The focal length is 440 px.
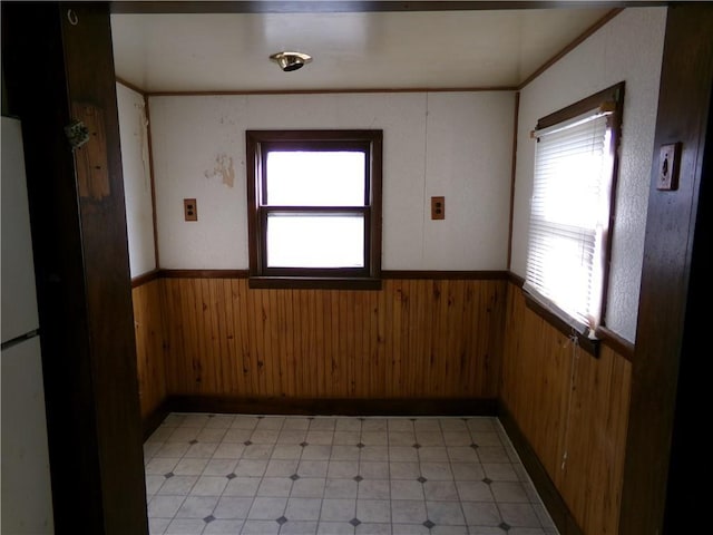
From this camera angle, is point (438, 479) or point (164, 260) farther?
point (164, 260)

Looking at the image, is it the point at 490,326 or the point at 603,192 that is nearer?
the point at 603,192

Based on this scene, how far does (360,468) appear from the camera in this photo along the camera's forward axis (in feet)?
9.00

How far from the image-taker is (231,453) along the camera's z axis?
9.60 feet

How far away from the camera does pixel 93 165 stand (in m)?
0.93

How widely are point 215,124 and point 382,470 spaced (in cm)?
260

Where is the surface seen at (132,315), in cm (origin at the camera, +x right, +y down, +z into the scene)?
(-55, 12, 109)

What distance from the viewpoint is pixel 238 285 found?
10.8 feet

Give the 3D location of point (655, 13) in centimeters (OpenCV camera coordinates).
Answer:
(102, -86, 151)

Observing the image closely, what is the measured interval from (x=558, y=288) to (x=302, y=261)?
70.6 inches

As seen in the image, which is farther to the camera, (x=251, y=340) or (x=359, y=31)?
(x=251, y=340)

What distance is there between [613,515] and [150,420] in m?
2.82

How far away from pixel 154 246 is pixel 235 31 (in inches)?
72.4

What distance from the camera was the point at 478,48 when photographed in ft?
7.35

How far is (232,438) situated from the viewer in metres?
3.10

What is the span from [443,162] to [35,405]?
110 inches

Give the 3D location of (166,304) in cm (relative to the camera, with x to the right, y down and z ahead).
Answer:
(-144, 28, 335)

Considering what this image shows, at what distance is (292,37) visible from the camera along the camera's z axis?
6.73ft

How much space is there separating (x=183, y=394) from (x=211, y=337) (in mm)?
523

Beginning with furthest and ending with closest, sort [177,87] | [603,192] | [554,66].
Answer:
1. [177,87]
2. [554,66]
3. [603,192]

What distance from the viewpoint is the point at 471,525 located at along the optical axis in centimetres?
228

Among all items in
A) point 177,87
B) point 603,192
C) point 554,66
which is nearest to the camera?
point 603,192

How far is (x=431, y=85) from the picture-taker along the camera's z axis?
2.97m
